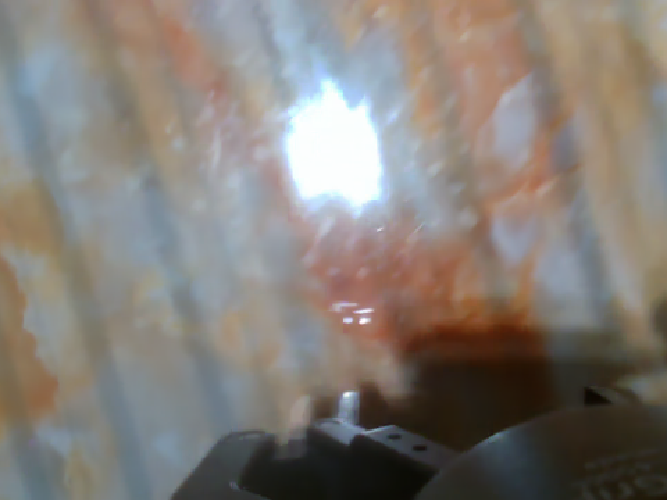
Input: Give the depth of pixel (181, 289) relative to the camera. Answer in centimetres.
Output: 29.3 cm
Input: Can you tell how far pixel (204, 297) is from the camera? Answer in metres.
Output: 0.292 m
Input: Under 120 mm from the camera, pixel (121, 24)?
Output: no
